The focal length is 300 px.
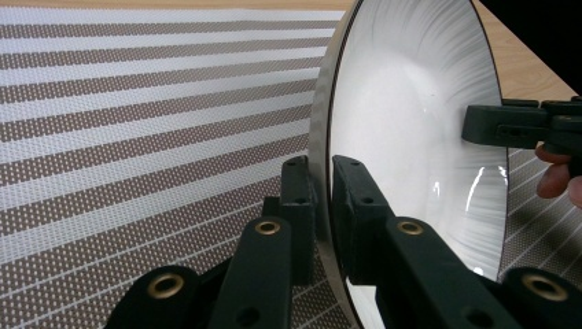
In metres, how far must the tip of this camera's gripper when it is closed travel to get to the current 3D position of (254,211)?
0.06

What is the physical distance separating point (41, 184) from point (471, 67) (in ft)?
0.81

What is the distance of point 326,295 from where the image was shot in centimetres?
15.1

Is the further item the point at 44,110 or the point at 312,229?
the point at 44,110

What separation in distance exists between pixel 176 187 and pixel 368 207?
0.11 metres

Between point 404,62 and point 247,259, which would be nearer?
point 247,259

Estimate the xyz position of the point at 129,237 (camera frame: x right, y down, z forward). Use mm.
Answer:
(-73, 33, 134)

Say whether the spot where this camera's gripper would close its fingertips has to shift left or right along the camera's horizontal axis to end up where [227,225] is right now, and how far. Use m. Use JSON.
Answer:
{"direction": "left", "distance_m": 0.043}

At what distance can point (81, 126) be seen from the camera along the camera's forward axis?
0.500ft

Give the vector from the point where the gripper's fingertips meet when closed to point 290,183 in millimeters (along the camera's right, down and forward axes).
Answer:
(-11, -1, -23)

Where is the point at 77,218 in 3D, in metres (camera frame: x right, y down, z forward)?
(-0.095, 0.024, 0.131)

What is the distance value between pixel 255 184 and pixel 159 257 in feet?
0.20

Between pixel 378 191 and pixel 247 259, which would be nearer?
pixel 247 259

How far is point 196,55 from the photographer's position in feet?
0.67

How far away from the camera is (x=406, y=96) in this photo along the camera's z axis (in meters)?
0.18

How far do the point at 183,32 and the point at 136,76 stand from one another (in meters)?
0.06

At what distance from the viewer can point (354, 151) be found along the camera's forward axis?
164mm

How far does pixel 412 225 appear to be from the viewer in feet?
0.24

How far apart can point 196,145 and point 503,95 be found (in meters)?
0.34

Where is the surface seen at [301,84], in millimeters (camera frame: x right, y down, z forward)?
(8, -61, 225)

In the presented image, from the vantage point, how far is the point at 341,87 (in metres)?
0.16

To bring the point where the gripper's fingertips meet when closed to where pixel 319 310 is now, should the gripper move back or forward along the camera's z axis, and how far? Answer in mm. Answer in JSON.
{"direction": "forward", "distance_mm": 34}

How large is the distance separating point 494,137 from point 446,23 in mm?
77

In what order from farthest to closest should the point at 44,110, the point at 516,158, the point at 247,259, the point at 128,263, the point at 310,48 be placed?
the point at 516,158 → the point at 310,48 → the point at 44,110 → the point at 128,263 → the point at 247,259

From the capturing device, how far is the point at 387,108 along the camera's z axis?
0.584 ft

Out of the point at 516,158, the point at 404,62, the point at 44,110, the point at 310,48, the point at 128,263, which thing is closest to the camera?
the point at 128,263

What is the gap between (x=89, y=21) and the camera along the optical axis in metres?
0.19
